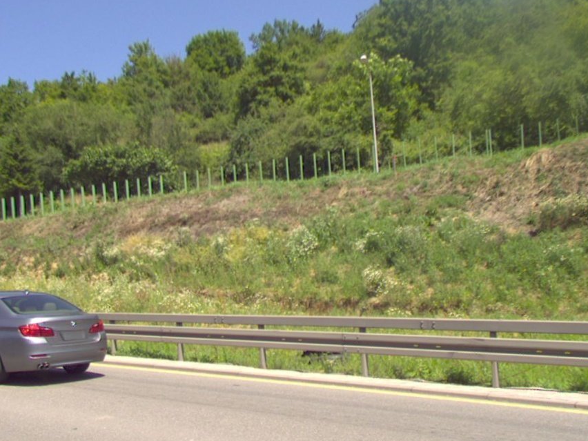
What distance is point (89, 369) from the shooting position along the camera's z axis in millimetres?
9109

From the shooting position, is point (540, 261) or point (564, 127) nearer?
point (540, 261)

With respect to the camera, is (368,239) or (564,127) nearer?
(368,239)

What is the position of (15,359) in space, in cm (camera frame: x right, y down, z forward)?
(-415, 200, 975)

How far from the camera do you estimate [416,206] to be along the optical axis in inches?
955

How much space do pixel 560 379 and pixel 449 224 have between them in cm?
1125

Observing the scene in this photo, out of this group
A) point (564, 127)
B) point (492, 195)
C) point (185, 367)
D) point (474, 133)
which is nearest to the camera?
point (185, 367)

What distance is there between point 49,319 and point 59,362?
666mm

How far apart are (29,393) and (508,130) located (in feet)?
110

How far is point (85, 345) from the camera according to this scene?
29.9 ft

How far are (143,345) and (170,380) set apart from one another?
978 mm

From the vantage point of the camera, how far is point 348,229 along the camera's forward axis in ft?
74.6

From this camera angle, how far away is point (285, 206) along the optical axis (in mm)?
26975

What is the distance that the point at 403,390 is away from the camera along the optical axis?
9368 mm

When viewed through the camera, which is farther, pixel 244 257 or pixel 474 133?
pixel 474 133

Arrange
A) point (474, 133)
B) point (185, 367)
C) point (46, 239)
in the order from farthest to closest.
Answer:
point (474, 133) → point (46, 239) → point (185, 367)

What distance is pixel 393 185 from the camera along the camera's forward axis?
26377 mm

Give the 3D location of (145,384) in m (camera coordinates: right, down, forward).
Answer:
(-2.27, 2.45, 10.27)

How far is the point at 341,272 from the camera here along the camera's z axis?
70.3 ft

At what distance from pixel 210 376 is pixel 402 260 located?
1064cm

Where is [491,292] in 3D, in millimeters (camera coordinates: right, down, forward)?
(5031, 1860, 18456)

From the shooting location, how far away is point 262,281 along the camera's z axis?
72.7ft

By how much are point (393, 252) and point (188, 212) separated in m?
11.1
